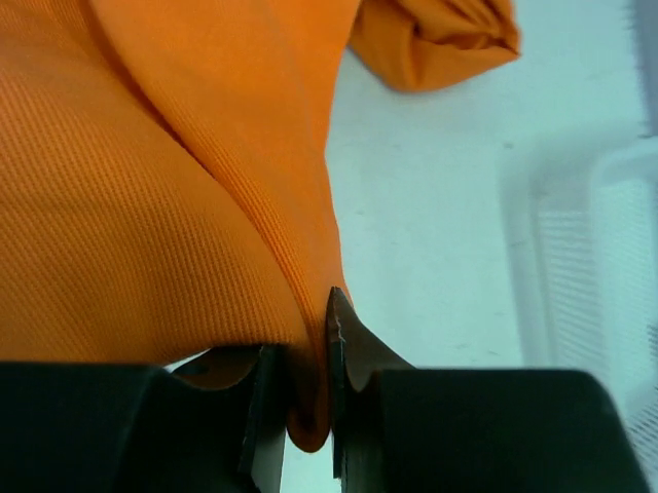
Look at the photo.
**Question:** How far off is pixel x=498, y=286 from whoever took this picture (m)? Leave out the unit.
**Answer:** 0.449

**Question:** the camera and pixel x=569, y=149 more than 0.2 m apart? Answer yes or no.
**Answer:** yes

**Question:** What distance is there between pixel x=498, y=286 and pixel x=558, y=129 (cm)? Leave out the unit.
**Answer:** 20.1

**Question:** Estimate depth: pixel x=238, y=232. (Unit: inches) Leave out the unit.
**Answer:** 3.9

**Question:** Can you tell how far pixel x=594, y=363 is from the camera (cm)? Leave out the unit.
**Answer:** 40.5

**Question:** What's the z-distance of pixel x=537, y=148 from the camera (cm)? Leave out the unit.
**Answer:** 46.1

